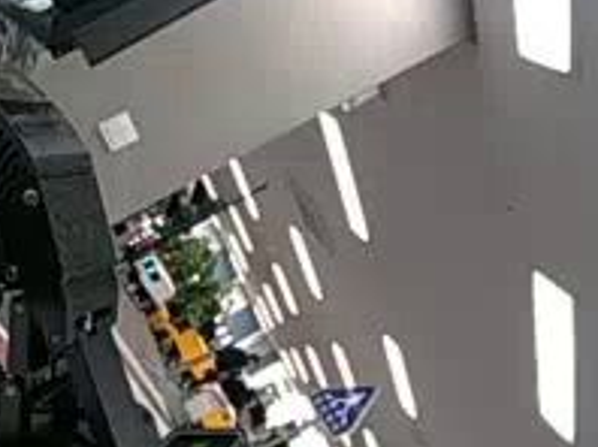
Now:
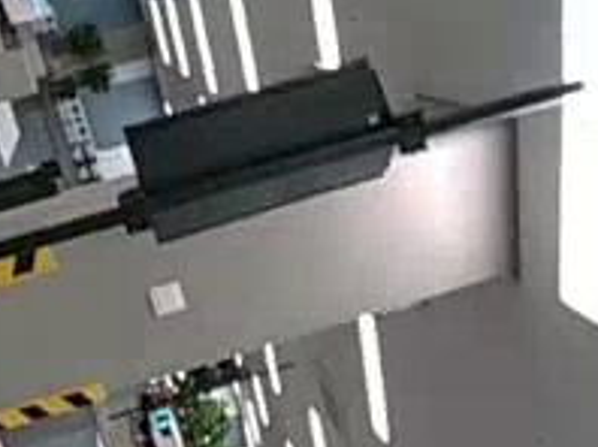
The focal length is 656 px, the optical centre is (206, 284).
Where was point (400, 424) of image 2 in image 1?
[375, 218]
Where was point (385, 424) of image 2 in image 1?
[362, 222]
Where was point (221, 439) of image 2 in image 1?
[210, 274]
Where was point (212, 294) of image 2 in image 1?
[165, 118]
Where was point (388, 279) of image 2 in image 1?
[344, 65]
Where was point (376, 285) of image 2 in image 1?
[333, 74]
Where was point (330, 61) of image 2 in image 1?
out of view
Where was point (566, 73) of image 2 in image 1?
out of view
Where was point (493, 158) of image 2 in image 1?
out of view
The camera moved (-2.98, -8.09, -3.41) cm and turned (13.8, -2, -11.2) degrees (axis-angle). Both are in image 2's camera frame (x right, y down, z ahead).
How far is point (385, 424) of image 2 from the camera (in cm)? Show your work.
Match in image 1: (362, 222)
Lens distortion: small
Corrected for the turn = (362, 222) rotated by (-13.8, 2, 11.2) degrees = (382, 415)
Parallax in y = 415 − 424 = -9 px, too small to triangulate
Depth ≈ 540.6 cm
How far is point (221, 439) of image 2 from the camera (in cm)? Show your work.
Match in image 1: (210, 274)
Lens distortion: small
Corrected for the turn = (210, 274) rotated by (-13.8, 2, 11.2) degrees = (219, 437)
Parallax in x = 219 − 221 = -2 px, too small to triangulate
Depth ≈ 1132.8 cm
